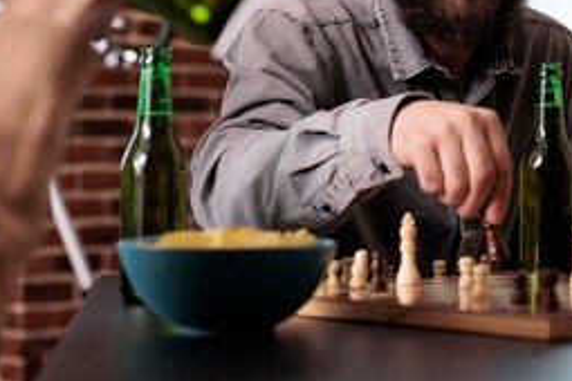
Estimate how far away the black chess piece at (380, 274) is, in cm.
149.2
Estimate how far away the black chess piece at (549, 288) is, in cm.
129.6
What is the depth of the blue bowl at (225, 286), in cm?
124.2
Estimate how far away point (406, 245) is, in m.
1.483
